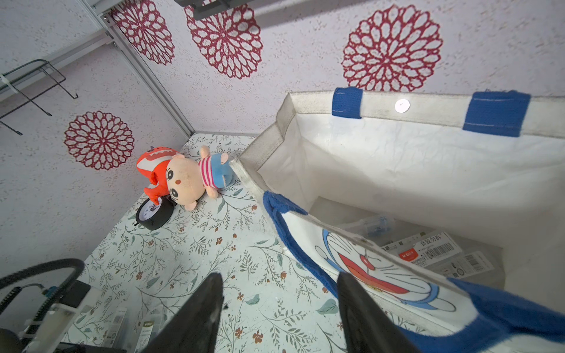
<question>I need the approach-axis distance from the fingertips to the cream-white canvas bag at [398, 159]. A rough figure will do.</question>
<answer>7 in</answer>
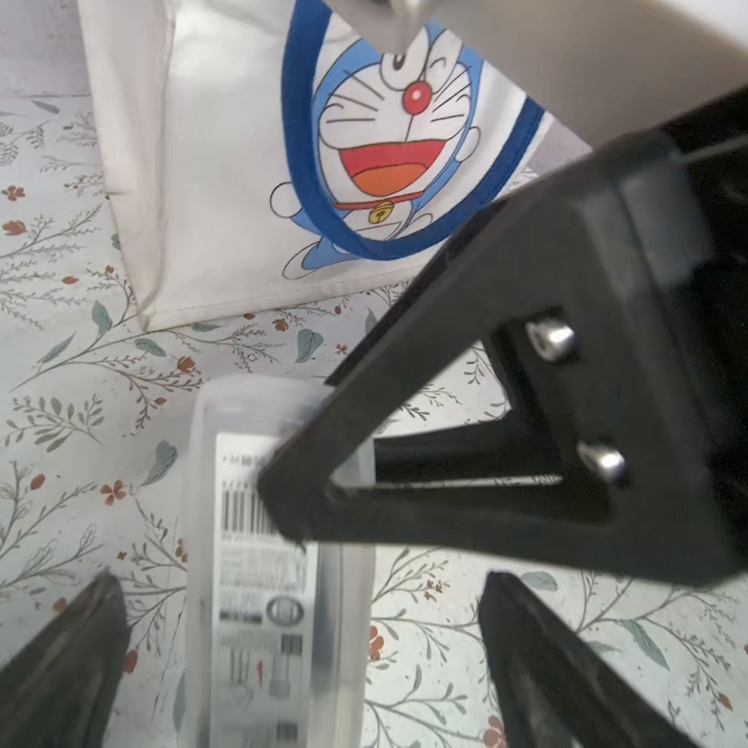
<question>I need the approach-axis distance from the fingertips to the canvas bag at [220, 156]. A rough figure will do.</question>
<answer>7 in</answer>
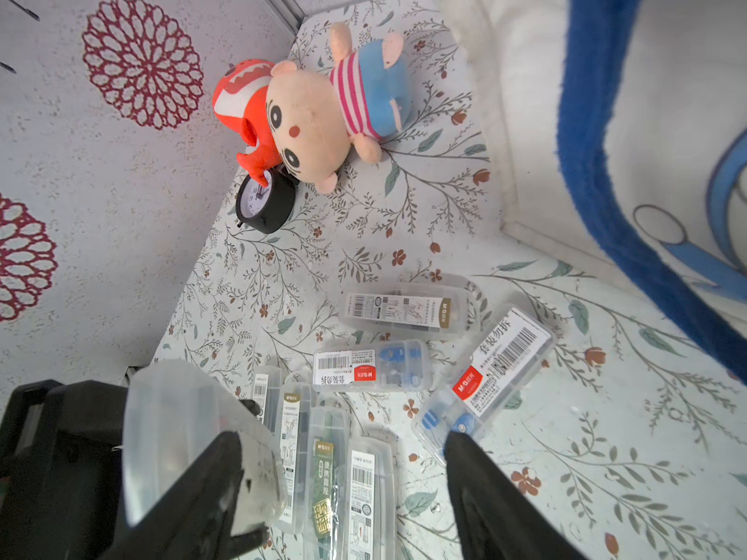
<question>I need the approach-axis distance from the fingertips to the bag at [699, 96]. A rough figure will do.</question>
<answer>2 in</answer>
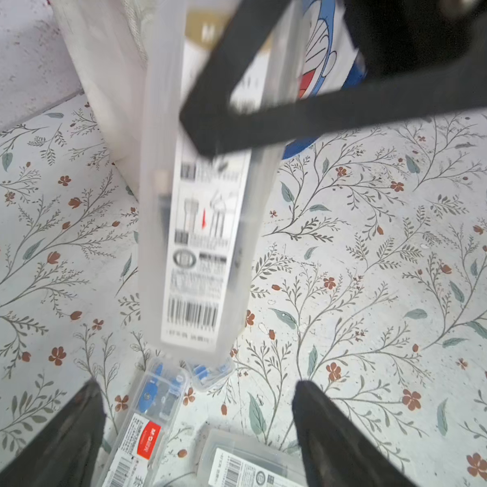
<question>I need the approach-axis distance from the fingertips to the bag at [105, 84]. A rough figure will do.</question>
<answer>10 in</answer>
